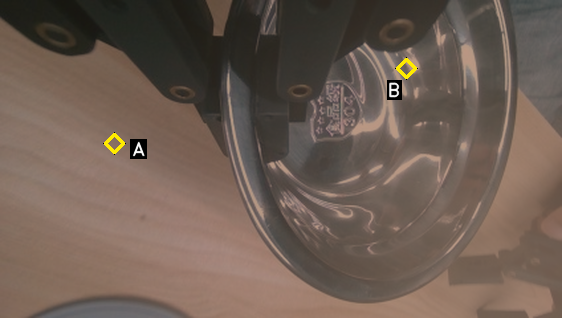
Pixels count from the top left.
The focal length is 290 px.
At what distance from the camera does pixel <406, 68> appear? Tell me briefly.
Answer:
From the viewpoint of this photo, pixel <406, 68> is 168 millimetres away.
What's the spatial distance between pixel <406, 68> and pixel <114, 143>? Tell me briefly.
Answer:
The straight-line distance between pixel <406, 68> and pixel <114, 143> is 178 millimetres.
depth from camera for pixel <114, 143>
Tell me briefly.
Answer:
The distance between the lens and pixel <114, 143> is 170 millimetres.
